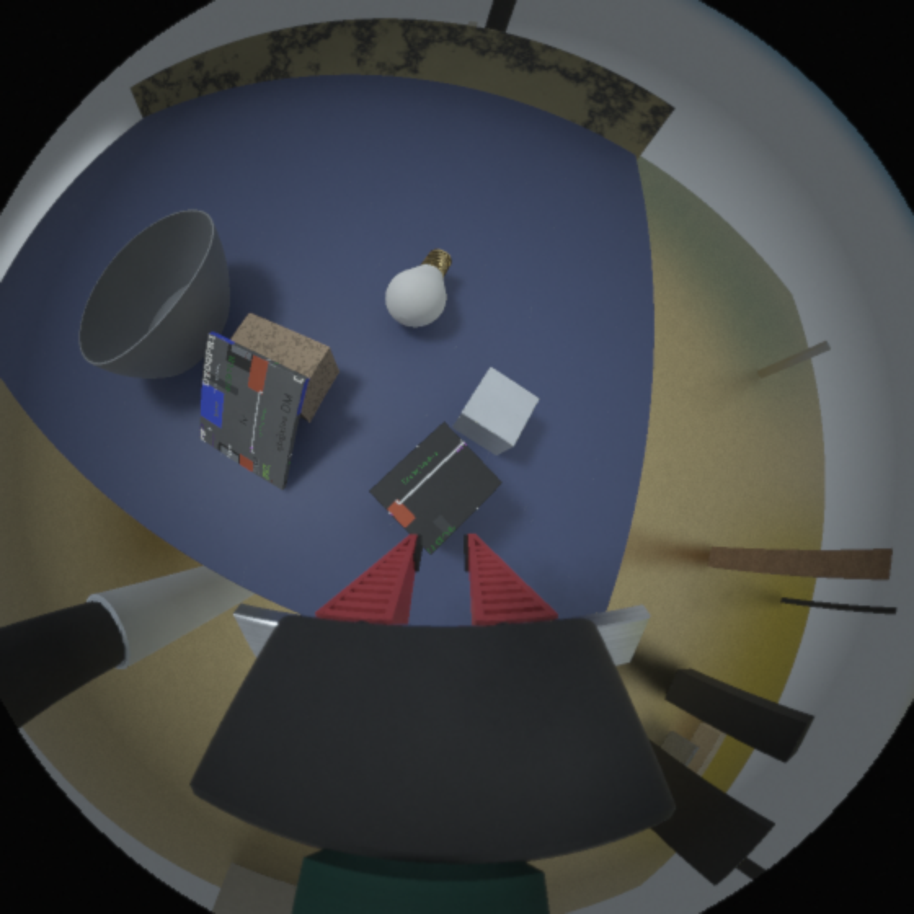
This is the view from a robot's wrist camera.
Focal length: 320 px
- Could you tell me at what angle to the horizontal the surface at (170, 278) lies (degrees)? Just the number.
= 69
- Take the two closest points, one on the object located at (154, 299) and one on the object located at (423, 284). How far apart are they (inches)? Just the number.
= 6.2
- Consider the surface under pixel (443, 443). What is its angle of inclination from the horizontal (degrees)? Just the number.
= 0
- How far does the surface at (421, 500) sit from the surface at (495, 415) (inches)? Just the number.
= 3.6
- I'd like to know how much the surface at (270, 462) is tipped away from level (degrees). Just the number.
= 39
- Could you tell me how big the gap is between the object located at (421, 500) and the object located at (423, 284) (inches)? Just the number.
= 4.1
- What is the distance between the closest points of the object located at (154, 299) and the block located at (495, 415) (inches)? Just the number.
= 9.4
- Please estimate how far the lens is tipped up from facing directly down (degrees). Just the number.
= 13
